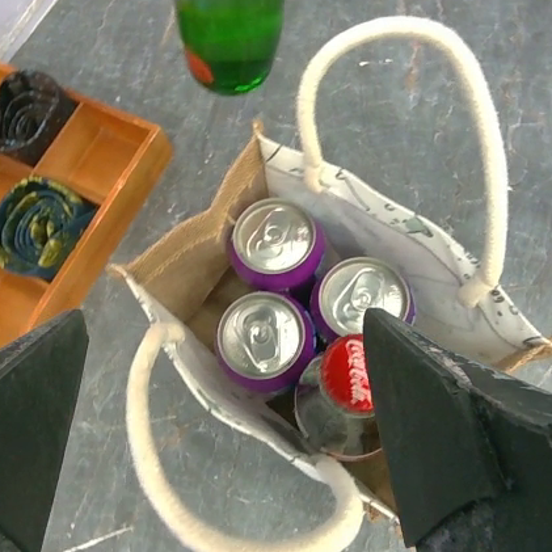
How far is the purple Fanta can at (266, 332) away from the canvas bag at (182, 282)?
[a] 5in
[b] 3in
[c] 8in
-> b
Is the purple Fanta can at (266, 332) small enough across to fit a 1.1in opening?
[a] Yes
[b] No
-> b
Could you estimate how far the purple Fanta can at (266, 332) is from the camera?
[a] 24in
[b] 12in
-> b
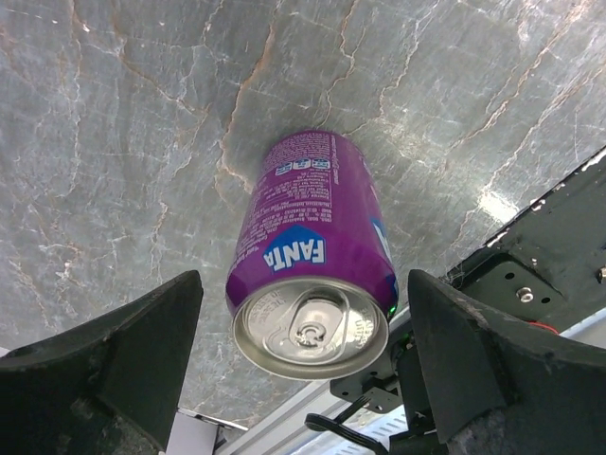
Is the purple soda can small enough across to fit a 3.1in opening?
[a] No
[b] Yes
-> b
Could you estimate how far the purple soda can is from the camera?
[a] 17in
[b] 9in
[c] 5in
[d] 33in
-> c
